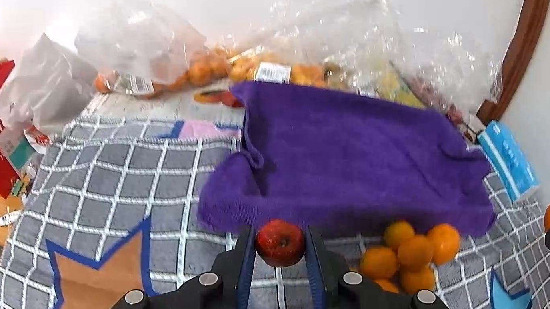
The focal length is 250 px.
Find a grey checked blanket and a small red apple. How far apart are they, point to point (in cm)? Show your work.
Grey checked blanket: at (123, 172), depth: about 23.7 cm
Small red apple: at (279, 242), depth: about 10.9 cm
Offset across the image: about 17.7 cm
Depth offset = 23.7 - 10.9 = 12.8 cm
Straight-line distance = sqrt(offset across the image^2 + depth offset^2) = sqrt(17.7^2 + 12.8^2) = 21.8 cm
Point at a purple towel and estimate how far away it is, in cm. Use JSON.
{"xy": [347, 155], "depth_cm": 30.2}
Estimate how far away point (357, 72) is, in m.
0.38
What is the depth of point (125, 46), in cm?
21.6
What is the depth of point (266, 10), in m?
0.37
